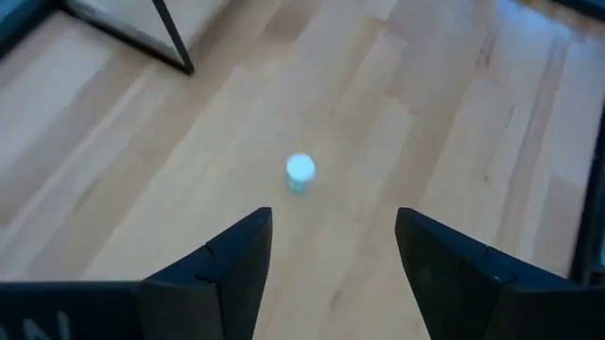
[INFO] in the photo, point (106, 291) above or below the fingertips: below
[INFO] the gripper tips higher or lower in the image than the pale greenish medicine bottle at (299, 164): lower
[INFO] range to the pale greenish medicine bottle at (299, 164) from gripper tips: 189 mm
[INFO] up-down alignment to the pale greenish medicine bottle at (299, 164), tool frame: 39 mm down
